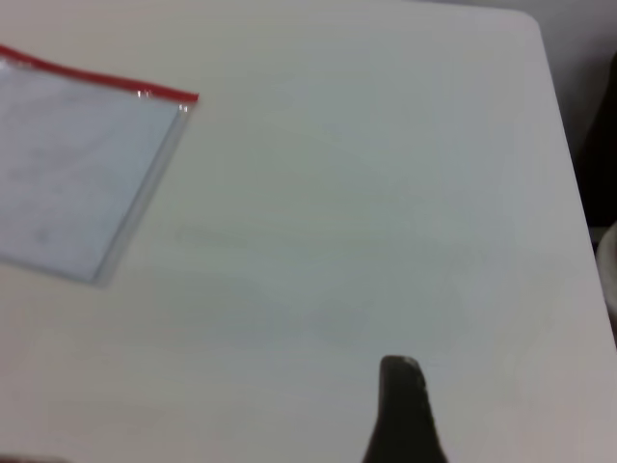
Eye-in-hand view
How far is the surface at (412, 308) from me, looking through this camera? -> About 51.8 cm.
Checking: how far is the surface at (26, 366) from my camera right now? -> About 47.3 cm.
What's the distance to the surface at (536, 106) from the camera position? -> About 66.1 cm.
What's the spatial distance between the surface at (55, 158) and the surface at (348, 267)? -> About 31.0 cm.
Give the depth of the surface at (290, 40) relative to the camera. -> About 69.9 cm.
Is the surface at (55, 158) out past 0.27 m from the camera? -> Yes.
